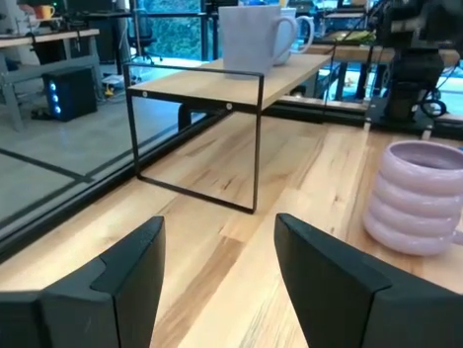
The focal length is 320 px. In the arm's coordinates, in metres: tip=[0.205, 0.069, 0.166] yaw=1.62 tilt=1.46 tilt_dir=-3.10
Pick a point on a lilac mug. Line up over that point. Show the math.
Lilac mug: at (418, 195)
Spot straight below the gripper: below the image
Gap right in the image ≈ 0.216 m
Gap up in the image ≈ 0.180 m
Image right, in the arm's axes = (cos(yaw), sin(yaw)) = (cos(1.62), sin(1.62)) = (-0.049, 0.999)
Image up, in the arm's axes = (-sin(yaw), cos(yaw)) = (-0.999, -0.049)
Move = gap right · image right + gap up · image up = 0.216 · (-0.049, 0.999) + 0.180 · (-0.999, -0.049) = (-0.190, 0.207) m
New position = tip + move = (0.205, 0.069) + (-0.190, 0.207) = (0.015, 0.276) m
Length of the move = √((-0.190)² + 0.207²) = 0.281 m
Already lined up (within 0.02 m)? 0.281 ≥ 0.02, so no
